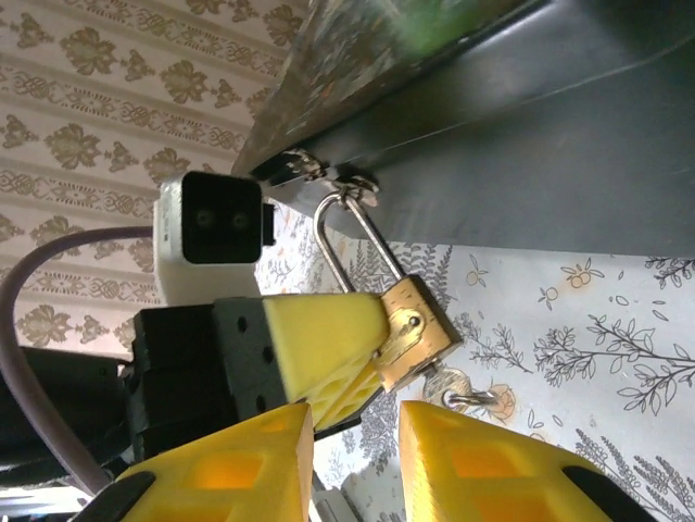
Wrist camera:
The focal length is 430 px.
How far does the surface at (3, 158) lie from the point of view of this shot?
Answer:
It's roughly 60.4 centimeters from the lens.
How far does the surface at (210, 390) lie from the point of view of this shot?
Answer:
It's roughly 16.7 centimeters from the lens.
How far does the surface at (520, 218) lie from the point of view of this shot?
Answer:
It's roughly 14.2 centimeters from the lens.
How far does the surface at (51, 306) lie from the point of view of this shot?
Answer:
It's roughly 65.8 centimeters from the lens.
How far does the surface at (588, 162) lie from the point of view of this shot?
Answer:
It's roughly 9.4 centimeters from the lens.
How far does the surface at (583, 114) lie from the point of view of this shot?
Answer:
It's roughly 7.9 centimeters from the lens.
